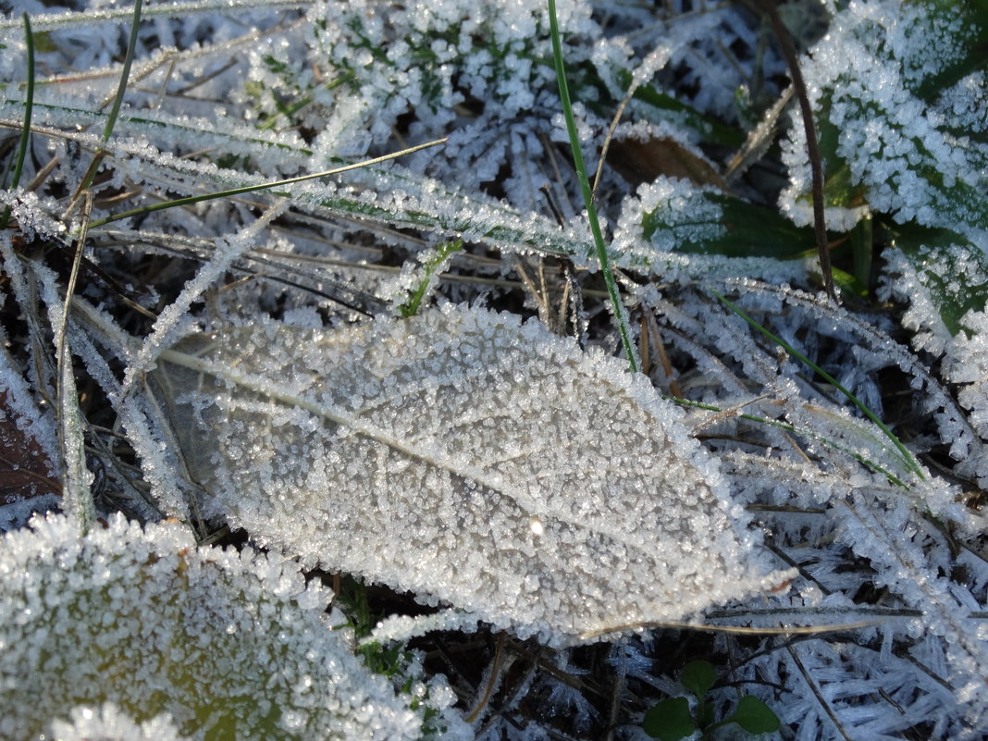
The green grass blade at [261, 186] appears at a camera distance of 10.8 centimeters.
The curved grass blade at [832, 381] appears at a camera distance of 10.8 centimeters.
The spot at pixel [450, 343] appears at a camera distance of 10.6 centimeters.
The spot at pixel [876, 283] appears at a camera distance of 12.4 centimeters.
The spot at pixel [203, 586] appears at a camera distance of 9.6 centimeters.
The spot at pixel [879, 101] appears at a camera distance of 11.8 centimeters.
